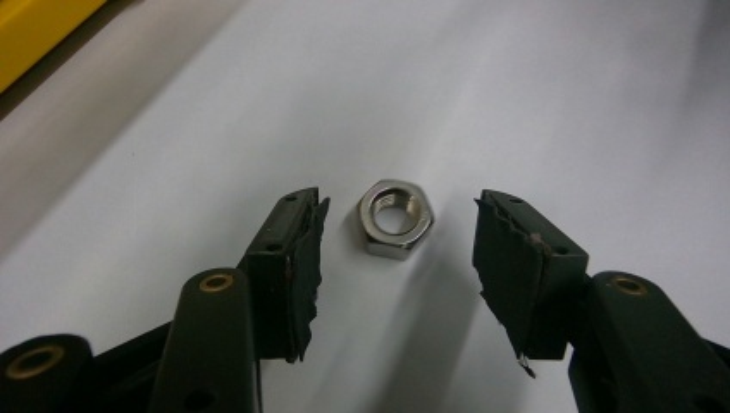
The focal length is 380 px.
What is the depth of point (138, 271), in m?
0.11
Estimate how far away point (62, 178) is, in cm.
12.6
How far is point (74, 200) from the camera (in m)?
0.12
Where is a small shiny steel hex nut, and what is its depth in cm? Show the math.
Location: (391, 193)
Endpoints: (395, 181), (395, 258)
Apparent size = 258 - 181 = 77 px
Real size ~ 2.3 cm
Distance from the camera = focal length * real size / apparent size = 380 * 2.3 / 77 = 11.4 cm
